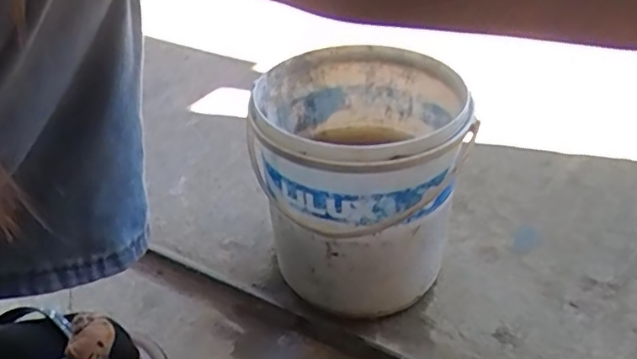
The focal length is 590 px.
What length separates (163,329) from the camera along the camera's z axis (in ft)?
1.803

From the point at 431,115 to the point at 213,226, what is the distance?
0.888ft

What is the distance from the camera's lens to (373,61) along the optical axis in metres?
0.576

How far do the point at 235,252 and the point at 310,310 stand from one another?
0.123 m

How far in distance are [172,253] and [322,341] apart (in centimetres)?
19.9

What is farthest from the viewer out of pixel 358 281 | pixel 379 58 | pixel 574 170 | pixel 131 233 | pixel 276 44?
pixel 276 44

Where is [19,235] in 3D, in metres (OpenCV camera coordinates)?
(-0.194, 0.036, 0.385)

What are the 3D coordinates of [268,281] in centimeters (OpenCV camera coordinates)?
(-5.1, 10.2, 59.7)

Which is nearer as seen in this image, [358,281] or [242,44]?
[358,281]

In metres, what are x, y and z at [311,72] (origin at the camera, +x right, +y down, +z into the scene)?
(-0.007, -0.105, 0.578)

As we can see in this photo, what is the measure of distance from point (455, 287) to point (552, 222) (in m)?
0.160

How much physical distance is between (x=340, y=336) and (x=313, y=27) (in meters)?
0.459

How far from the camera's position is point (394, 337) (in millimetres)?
529

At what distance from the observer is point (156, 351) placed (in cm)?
50.3

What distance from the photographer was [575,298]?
1.848ft

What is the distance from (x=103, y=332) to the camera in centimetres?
46.7

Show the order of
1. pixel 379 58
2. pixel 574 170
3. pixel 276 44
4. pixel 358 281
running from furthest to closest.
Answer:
pixel 276 44 → pixel 574 170 → pixel 379 58 → pixel 358 281

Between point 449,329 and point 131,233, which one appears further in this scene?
point 449,329

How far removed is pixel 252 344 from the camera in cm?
53.2

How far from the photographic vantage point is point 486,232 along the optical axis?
0.643 metres

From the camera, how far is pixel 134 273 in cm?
60.6

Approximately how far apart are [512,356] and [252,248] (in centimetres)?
27.9

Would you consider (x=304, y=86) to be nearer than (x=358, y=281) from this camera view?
No
